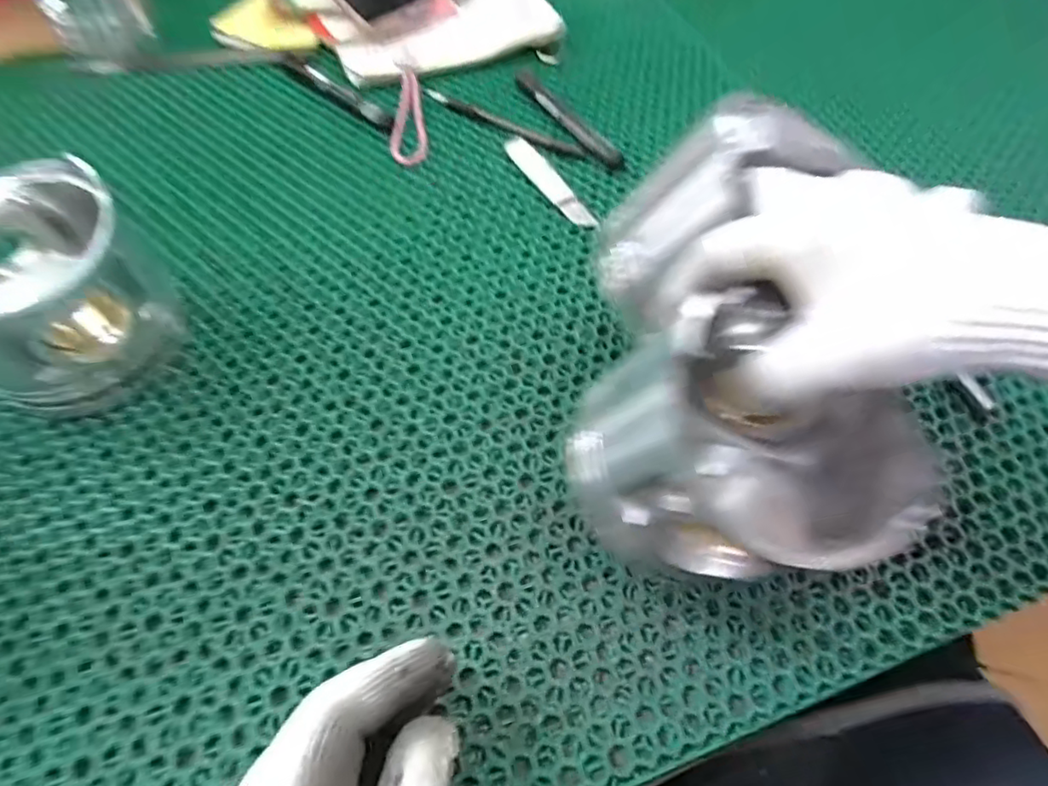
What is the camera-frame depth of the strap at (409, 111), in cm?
49.7
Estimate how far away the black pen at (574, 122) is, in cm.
49.6
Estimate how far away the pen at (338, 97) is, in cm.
51.1
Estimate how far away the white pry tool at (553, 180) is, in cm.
45.9
